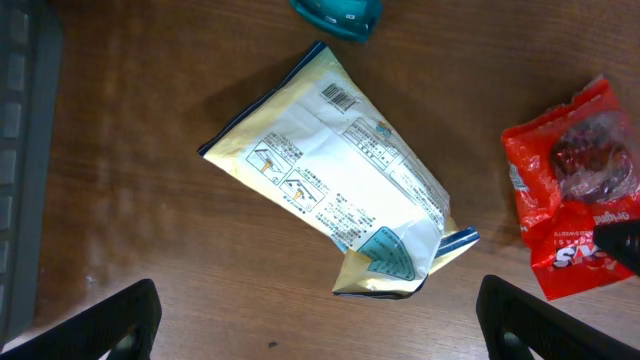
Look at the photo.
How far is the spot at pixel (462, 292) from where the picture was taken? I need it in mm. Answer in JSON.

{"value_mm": 293}

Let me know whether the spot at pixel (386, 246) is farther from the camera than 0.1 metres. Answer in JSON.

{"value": true}

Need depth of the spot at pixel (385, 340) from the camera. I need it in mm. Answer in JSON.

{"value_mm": 299}

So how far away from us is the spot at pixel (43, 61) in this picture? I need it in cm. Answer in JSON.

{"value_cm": 26.6}

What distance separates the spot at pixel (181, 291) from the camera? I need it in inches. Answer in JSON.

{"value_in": 12.0}

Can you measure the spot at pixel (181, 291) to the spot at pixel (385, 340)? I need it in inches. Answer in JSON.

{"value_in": 7.7}

